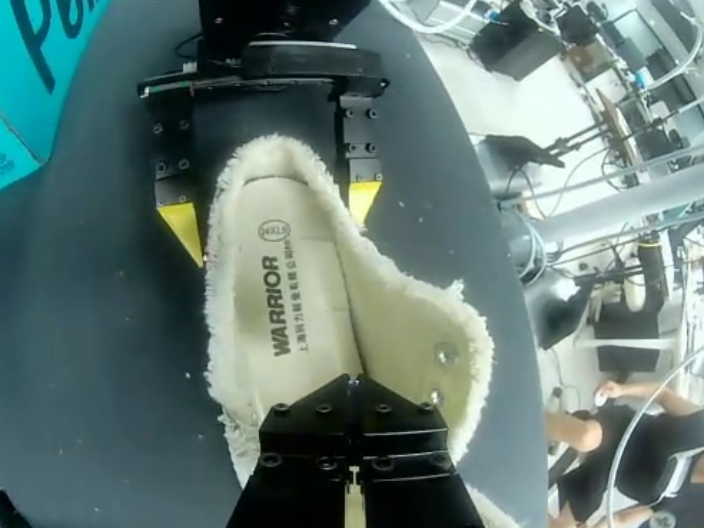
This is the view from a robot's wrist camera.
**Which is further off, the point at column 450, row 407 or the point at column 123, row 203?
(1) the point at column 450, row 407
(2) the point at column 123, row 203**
(2)

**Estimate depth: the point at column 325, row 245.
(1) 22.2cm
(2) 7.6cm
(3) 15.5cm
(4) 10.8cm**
(3)

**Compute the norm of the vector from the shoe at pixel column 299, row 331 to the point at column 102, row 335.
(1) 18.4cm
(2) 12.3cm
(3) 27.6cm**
(2)

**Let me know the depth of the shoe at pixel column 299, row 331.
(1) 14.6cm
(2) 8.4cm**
(1)

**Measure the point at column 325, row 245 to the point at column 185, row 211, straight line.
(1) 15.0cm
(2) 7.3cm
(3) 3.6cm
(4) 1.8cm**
(2)

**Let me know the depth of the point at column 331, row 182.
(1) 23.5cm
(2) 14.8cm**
(2)

